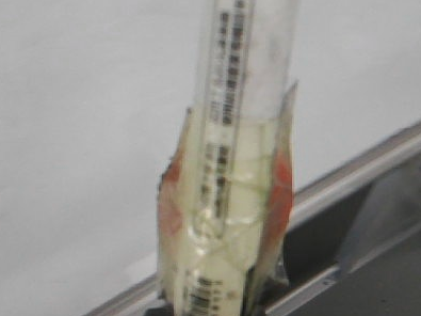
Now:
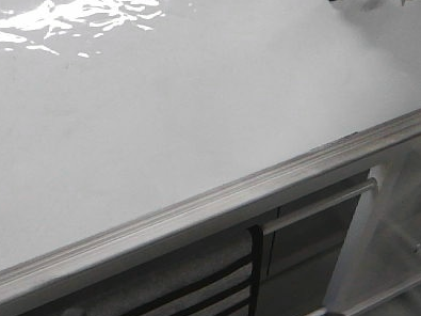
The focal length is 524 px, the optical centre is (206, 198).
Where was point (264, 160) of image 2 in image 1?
hidden
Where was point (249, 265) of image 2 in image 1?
hidden
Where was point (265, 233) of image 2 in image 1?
hidden
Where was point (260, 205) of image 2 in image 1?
hidden
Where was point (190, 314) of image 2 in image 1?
out of view
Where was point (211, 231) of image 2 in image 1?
hidden
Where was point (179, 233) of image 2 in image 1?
hidden
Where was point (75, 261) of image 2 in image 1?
out of view
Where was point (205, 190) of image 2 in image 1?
hidden
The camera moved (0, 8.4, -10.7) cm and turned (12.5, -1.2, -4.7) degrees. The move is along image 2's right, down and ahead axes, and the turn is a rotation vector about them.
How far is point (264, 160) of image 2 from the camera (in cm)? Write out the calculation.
In image 1: hidden, so can't triangulate
Depth ≈ 37.2 cm
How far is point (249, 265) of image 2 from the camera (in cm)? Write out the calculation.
In image 1: hidden, so can't triangulate
Depth ≈ 50.4 cm
